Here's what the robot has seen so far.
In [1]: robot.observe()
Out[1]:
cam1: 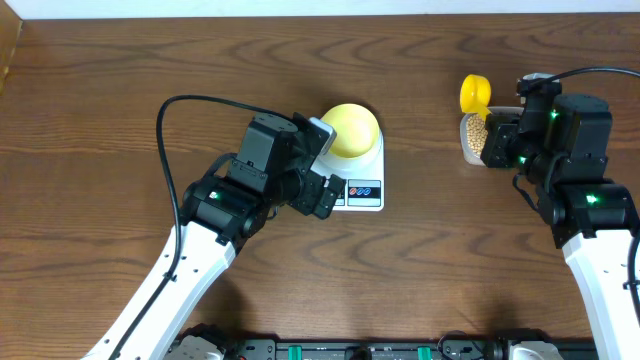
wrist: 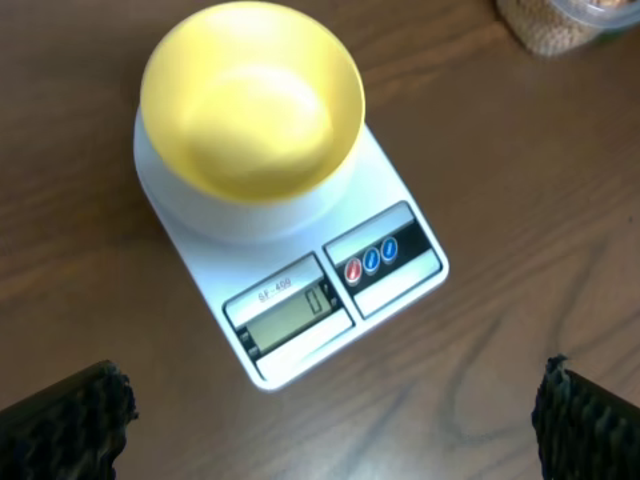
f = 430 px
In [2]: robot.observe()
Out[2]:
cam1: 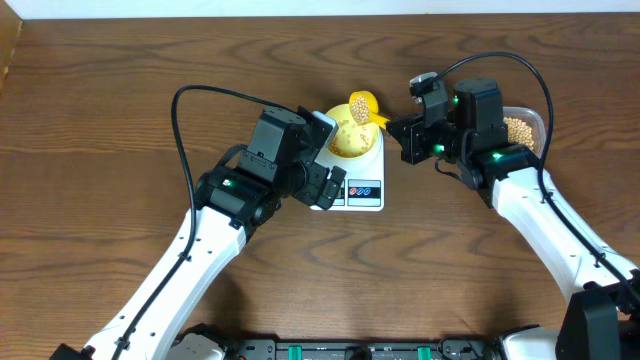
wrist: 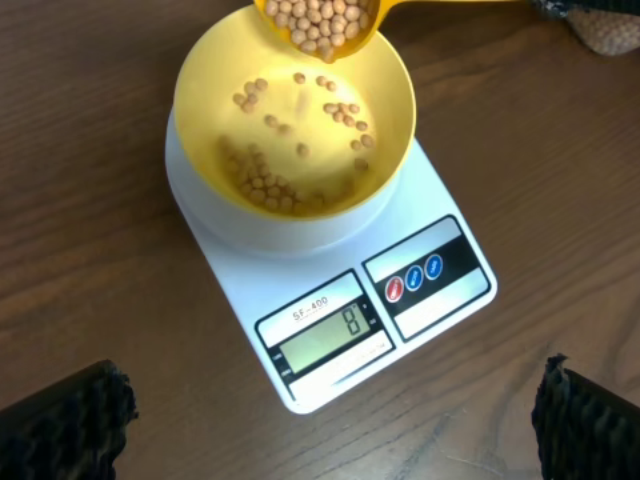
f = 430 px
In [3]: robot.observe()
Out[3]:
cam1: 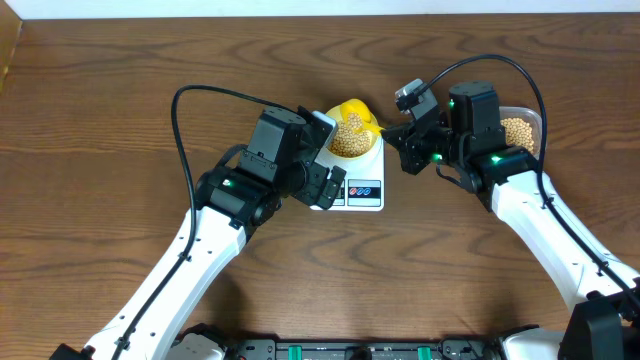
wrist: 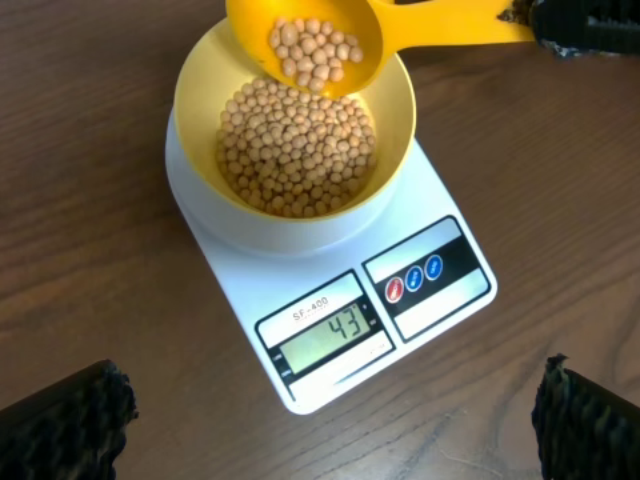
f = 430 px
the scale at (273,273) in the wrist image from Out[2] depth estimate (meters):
0.255
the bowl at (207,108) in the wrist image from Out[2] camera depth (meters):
0.234
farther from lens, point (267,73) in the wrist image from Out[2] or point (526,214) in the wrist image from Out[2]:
point (526,214) in the wrist image from Out[2]
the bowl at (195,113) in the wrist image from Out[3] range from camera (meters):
0.224
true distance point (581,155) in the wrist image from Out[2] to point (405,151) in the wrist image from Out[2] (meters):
0.181
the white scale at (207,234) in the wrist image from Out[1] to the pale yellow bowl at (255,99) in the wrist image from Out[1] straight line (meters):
0.091
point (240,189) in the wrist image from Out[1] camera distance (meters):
0.263
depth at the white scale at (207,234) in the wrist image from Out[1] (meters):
0.264
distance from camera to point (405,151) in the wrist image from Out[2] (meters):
0.210
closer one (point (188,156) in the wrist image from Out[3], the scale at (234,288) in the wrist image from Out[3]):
point (188,156) in the wrist image from Out[3]
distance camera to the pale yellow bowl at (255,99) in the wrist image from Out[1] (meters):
0.278
